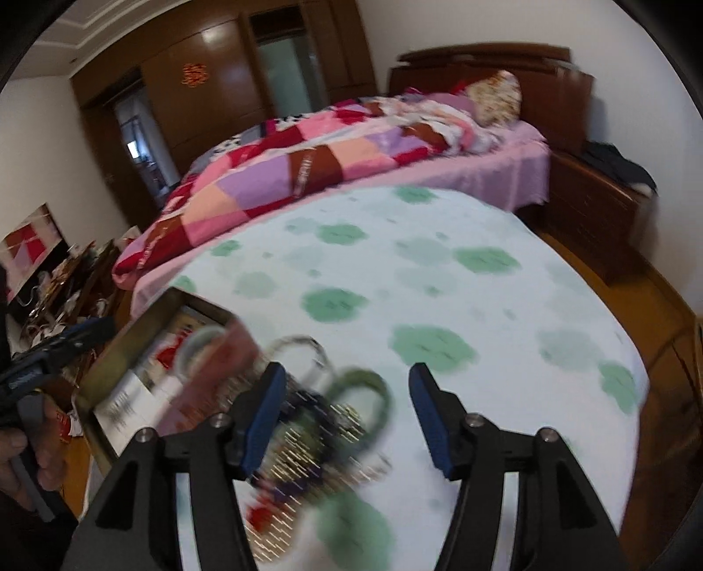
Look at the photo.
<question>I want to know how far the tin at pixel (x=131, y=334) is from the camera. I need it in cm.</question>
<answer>24.4</answer>
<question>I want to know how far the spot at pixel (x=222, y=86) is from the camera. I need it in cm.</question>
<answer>207.4</answer>
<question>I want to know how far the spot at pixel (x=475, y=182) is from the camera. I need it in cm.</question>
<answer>87.7</answer>
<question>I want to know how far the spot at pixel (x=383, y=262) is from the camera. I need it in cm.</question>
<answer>29.1</answer>
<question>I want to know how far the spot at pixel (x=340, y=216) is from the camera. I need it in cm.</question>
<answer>37.8</answer>
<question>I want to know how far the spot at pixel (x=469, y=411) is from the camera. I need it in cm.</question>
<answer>16.3</answer>
